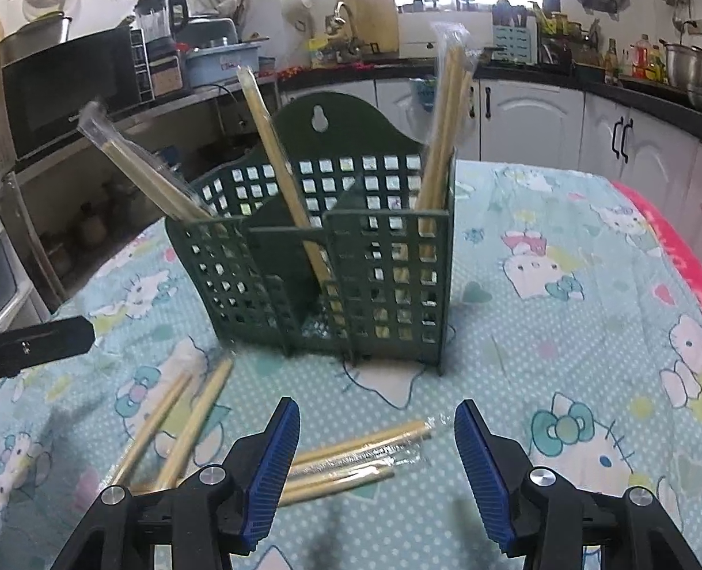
Relative to the camera, pixel (132,136) sits at a depth of one thousand one hundred three millimetres.
The Euclidean distance from pixel (132,136) to pixel (533,529) measures one thousand five hundred twenty-six millimetres.
Along the camera's viewing axis, pixel (250,377) is two hundred twenty-nine millimetres out.
A straight line from pixel (99,395) to pixel (250,377) would be one hundred forty-six millimetres long.
Looking at pixel (124,558) and pixel (349,142), the one further back is pixel (349,142).
